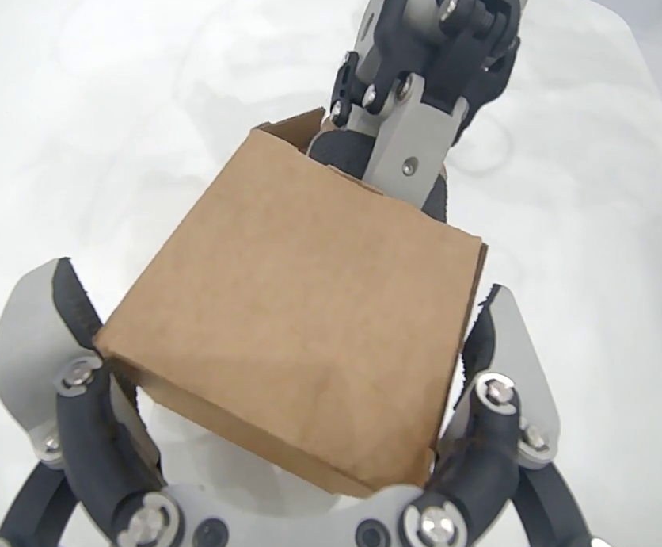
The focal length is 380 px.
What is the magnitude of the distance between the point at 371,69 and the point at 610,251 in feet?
0.671

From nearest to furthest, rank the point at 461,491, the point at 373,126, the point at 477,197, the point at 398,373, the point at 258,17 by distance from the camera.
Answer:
the point at 461,491
the point at 398,373
the point at 373,126
the point at 477,197
the point at 258,17

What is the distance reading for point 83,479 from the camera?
60 millimetres

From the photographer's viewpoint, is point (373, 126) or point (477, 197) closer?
point (373, 126)

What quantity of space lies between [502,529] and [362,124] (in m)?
0.170

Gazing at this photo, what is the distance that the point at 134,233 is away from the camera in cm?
17.8

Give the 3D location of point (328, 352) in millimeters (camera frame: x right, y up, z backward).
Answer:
(-1, -20, -95)

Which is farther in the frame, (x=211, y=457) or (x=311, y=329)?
(x=211, y=457)

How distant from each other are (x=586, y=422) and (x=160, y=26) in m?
0.354

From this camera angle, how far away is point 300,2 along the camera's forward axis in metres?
0.302

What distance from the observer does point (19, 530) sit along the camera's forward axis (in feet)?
0.208

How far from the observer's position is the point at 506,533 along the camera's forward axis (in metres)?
0.157

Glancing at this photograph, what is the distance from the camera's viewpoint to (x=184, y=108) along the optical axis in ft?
0.731

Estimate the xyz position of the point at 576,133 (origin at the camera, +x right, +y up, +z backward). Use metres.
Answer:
(0.192, 0.109, -0.305)

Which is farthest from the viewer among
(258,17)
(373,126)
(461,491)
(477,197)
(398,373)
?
(258,17)

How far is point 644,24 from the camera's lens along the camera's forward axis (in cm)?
186.6

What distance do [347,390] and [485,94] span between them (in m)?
0.099

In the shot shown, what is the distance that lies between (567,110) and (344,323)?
12.75 inches

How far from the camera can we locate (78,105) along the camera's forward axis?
8.08 inches

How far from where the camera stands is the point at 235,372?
0.087m

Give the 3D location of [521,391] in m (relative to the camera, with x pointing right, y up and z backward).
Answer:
(0.044, -0.027, -0.091)

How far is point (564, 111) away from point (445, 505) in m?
0.350
